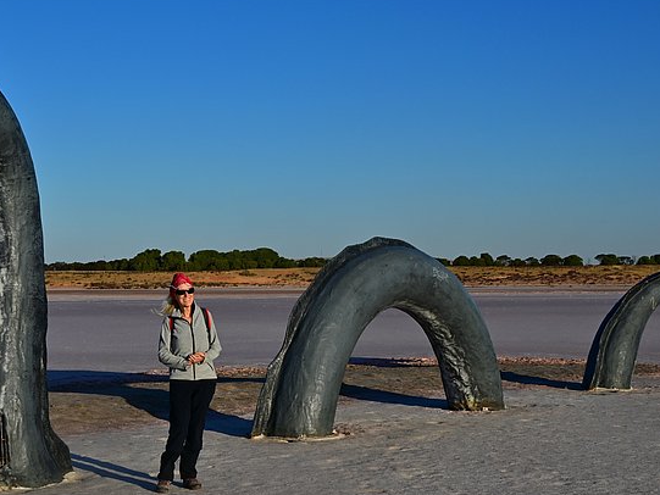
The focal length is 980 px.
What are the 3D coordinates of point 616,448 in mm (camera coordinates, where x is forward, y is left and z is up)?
(9346, -2681, -1888)

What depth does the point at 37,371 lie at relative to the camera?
770 cm

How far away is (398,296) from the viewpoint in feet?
35.7

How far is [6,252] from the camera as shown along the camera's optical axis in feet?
24.9

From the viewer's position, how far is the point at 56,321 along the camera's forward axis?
31.3m

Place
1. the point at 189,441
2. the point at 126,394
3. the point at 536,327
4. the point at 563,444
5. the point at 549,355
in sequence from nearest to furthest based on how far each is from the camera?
the point at 189,441 < the point at 563,444 < the point at 126,394 < the point at 549,355 < the point at 536,327

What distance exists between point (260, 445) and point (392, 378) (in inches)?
237

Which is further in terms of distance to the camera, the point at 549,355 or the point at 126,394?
the point at 549,355

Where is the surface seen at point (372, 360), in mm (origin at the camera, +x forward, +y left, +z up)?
(18455, -799, -2128)

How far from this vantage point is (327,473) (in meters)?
8.10

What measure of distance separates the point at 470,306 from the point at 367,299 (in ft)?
5.70

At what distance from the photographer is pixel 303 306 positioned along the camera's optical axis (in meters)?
10.5

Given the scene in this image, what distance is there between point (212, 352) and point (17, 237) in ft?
6.00

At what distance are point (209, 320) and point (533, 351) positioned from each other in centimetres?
1426

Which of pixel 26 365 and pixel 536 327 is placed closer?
pixel 26 365

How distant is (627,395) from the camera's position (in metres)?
13.2

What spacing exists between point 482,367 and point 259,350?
9.35 m

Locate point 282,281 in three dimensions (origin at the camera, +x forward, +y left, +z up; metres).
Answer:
(74.16, 3.62, -2.56)

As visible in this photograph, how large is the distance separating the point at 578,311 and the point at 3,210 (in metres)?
31.4

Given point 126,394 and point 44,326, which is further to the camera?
point 126,394

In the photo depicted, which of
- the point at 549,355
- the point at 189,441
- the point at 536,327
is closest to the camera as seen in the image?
the point at 189,441

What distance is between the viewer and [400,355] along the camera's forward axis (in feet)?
66.0

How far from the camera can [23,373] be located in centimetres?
758
